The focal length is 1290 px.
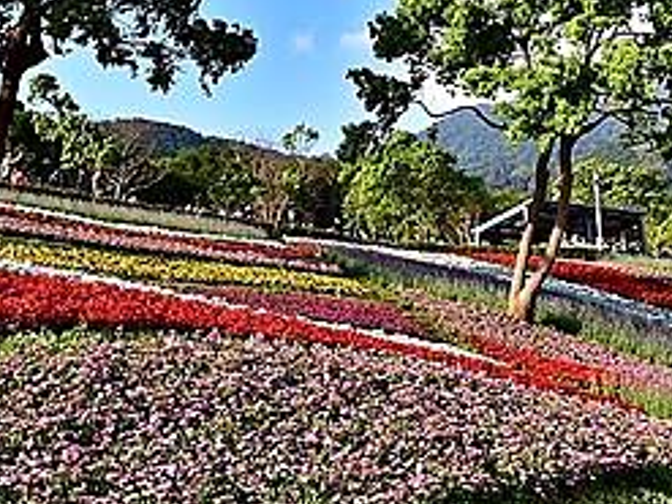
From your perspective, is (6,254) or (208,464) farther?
(6,254)

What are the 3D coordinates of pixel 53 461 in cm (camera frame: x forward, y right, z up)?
(855, -188, -139)

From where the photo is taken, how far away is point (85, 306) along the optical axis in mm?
13556

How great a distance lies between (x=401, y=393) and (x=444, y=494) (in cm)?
264

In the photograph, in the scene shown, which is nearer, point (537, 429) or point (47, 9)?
point (537, 429)

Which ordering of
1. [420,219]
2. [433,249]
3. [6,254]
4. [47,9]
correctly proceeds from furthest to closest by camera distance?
1. [420,219]
2. [433,249]
3. [47,9]
4. [6,254]

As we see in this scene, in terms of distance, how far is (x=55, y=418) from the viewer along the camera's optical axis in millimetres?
9341

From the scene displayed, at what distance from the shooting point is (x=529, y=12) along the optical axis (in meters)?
21.3

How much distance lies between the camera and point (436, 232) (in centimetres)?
7143

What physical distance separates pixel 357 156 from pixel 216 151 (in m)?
55.3

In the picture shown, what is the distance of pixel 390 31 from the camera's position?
23.1 meters

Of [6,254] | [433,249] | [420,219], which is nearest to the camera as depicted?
[6,254]

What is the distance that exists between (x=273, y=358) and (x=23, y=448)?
410cm

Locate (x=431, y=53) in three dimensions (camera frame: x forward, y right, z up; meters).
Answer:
(22.86, 1.68, 3.51)

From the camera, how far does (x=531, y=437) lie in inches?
430

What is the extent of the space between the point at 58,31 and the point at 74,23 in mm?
378

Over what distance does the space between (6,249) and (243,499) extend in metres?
11.9

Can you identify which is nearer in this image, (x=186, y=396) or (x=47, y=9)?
(x=186, y=396)

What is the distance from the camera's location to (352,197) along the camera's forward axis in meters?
63.1

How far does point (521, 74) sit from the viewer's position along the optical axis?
21101mm

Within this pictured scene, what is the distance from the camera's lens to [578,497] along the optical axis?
10005 millimetres

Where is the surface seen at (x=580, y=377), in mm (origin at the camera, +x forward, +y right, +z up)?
(15482, 2858, -1459)

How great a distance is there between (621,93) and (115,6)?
11.8 m
